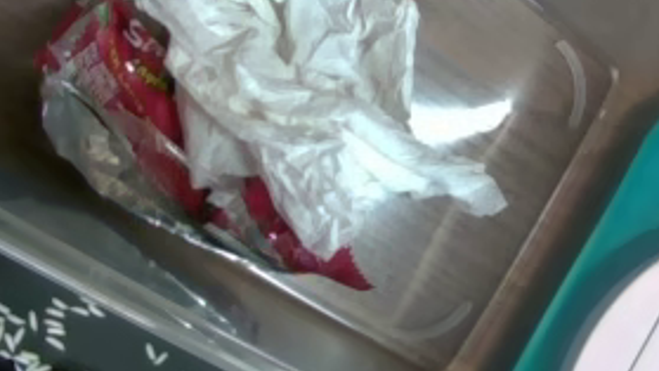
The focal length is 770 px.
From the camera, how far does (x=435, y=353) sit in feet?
1.107

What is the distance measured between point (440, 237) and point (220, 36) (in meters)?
0.131

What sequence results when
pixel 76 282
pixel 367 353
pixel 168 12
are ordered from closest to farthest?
1. pixel 76 282
2. pixel 168 12
3. pixel 367 353

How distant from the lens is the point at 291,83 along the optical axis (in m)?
0.261

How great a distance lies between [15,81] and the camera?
0.898 ft

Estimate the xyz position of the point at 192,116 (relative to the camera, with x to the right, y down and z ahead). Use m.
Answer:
(-0.045, -0.023, 0.261)

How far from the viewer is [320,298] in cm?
31.7

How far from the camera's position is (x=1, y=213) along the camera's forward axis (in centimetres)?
18.8

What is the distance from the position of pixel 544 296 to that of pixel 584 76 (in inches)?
4.02

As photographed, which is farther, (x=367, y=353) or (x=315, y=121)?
(x=367, y=353)

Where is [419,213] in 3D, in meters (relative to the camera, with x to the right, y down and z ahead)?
(0.039, 0.012, 0.325)

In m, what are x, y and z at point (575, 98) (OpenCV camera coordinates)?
(0.113, -0.040, 0.343)

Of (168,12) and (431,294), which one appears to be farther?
(431,294)

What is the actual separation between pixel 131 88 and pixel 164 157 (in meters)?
0.025

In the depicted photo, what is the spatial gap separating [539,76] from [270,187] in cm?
14.7

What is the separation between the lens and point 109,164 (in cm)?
26.0

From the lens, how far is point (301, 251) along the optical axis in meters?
0.264

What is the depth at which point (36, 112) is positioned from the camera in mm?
277

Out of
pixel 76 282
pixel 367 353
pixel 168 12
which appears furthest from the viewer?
pixel 367 353

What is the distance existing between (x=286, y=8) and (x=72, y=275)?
121 mm

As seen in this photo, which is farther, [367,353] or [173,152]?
[367,353]

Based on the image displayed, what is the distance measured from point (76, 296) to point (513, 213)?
0.599 feet

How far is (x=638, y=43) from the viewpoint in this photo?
12.93 inches
